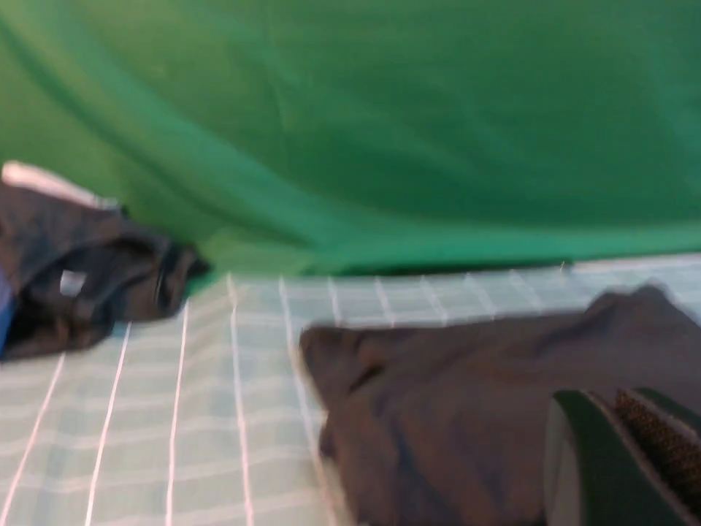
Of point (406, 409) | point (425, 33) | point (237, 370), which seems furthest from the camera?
point (425, 33)

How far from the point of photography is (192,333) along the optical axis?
1.884ft

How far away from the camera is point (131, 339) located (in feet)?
1.856

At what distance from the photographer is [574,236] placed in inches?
28.78

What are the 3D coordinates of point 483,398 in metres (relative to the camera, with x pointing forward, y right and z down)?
(0.455, 0.092, 0.094)

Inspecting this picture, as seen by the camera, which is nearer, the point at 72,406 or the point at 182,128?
the point at 72,406

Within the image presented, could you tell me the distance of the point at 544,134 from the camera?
0.674 m

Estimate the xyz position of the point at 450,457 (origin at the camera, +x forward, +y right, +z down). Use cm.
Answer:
(40.8, 6.2, 12.1)

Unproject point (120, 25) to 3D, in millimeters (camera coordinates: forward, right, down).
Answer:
(569, -196, -203)

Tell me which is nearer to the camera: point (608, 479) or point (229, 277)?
point (608, 479)

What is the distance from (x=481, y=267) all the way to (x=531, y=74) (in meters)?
0.199

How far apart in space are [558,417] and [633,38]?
626 mm

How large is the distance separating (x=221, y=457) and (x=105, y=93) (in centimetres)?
34.0

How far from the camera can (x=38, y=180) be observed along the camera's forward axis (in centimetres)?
58.5

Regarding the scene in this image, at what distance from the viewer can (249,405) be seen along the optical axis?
1.611 feet

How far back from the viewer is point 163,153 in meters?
0.620

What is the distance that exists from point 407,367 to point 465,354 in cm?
4.7

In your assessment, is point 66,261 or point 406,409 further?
point 66,261

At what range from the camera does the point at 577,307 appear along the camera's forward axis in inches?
24.96

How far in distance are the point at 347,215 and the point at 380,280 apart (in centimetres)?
7.8

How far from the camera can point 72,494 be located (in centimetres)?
41.5

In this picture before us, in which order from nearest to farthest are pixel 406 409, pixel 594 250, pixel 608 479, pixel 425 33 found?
pixel 608 479 → pixel 406 409 → pixel 425 33 → pixel 594 250

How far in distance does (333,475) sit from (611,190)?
0.465m
